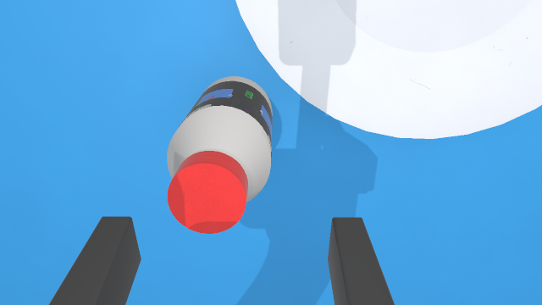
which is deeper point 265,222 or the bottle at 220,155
point 265,222
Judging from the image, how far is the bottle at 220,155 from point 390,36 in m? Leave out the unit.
0.142
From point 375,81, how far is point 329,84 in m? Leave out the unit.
0.028
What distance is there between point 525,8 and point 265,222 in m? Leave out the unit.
0.209
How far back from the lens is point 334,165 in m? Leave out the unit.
0.283
